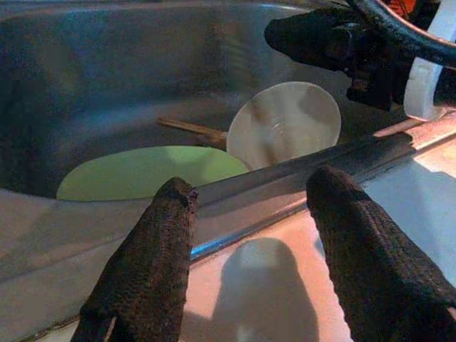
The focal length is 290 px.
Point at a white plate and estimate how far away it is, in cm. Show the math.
Pixel: (285, 128)
Edge pixels: (226, 140), (337, 105)
Apparent span = sqrt((337 - 226)^2 + (140 - 105)^2) = 116 px
Real span ≈ 15.8 cm
Distance from the camera = focal length * real span / apparent span = 290 * 15.8 / 116 = 39.5 cm
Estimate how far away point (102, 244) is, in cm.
10.5
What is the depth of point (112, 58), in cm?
39.5
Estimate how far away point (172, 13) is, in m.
0.405
